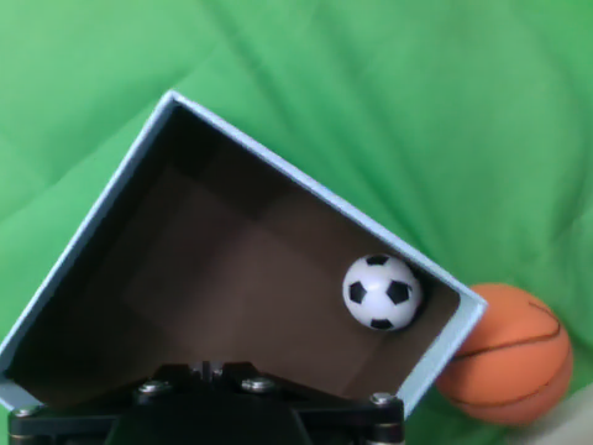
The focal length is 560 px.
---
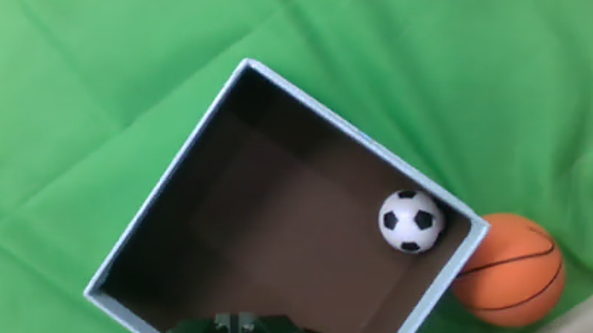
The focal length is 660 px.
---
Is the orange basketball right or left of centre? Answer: Right
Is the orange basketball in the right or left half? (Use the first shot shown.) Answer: Right
